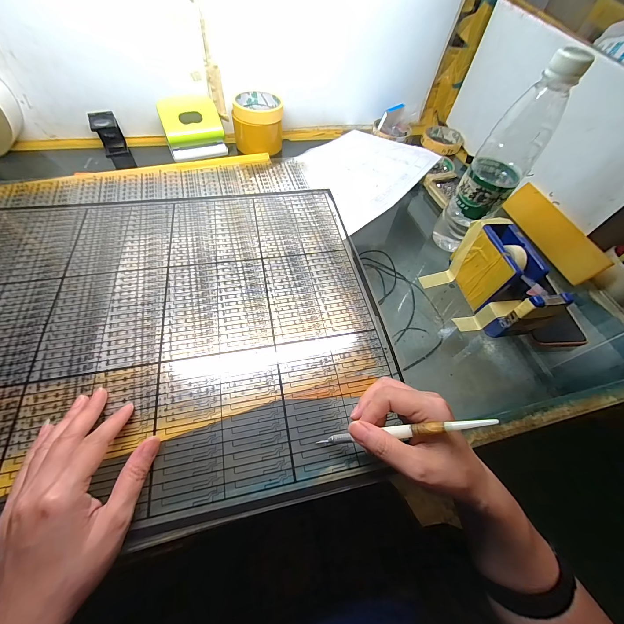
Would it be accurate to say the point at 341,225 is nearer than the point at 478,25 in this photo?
Yes

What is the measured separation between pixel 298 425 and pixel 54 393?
24.2 centimetres

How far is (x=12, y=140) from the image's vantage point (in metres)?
0.47

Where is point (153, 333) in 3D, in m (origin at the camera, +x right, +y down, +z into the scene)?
(-0.178, 0.024, 0.309)

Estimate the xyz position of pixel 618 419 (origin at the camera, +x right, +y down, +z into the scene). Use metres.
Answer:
(1.210, 0.423, 1.084)

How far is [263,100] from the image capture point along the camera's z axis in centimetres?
53.3

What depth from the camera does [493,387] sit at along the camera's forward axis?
1.629 feet

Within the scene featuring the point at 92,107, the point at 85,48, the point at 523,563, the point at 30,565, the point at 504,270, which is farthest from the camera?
the point at 92,107

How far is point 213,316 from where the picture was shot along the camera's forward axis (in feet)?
1.07

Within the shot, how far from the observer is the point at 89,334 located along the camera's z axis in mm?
302

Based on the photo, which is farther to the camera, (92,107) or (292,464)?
(92,107)

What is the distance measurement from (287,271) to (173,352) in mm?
171

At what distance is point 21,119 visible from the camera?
0.47 metres

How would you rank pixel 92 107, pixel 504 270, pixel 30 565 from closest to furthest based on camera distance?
pixel 30 565, pixel 504 270, pixel 92 107

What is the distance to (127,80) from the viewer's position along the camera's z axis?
47.7cm

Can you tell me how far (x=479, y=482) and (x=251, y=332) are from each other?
254mm

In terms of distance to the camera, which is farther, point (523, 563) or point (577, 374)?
point (577, 374)

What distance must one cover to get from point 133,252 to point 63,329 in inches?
4.96

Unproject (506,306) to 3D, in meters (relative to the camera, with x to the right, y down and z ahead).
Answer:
(0.241, -0.006, 0.340)

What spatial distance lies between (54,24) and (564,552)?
188.9 cm

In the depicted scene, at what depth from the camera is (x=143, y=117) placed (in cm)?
51.8

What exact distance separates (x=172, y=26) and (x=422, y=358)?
2.271 feet

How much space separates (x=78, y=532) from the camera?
18.9 cm
